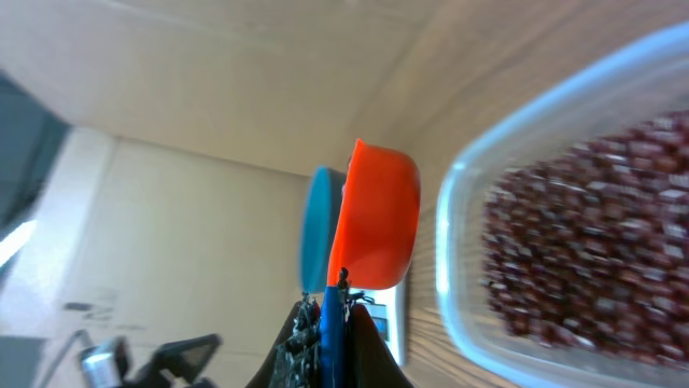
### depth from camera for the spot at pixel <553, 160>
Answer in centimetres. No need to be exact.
17

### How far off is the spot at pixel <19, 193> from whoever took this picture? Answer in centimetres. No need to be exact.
280

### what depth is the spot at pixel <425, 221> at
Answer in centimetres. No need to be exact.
39

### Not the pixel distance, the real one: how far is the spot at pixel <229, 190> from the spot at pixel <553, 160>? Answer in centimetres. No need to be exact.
114

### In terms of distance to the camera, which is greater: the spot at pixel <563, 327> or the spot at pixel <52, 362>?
spot at pixel <52, 362>

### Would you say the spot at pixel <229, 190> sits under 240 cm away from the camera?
yep

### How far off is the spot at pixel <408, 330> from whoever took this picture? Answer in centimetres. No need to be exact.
38

